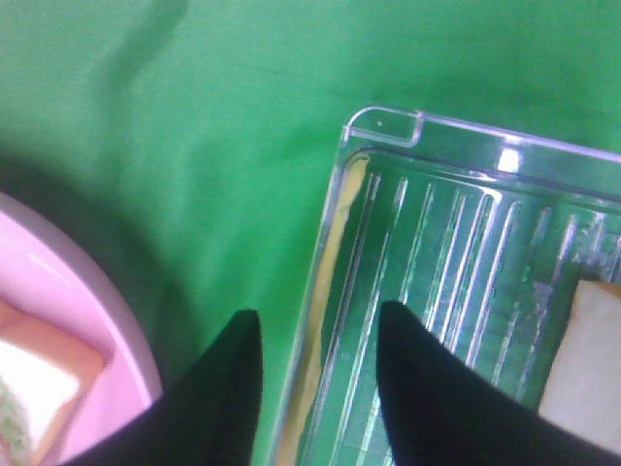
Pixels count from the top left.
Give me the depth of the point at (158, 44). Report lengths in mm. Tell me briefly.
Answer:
Maybe 180 millimeters.
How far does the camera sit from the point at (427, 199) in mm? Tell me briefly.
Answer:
Roughly 189 millimeters from the viewpoint.
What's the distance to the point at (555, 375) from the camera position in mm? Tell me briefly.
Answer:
Depth: 187 millimeters.
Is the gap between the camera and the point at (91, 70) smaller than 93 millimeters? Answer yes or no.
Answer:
no
